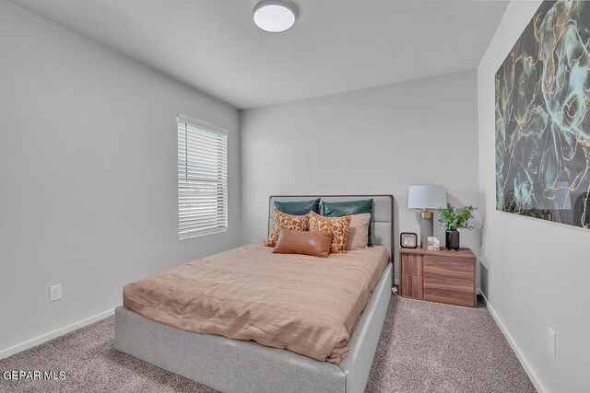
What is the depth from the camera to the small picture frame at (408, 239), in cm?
315.8
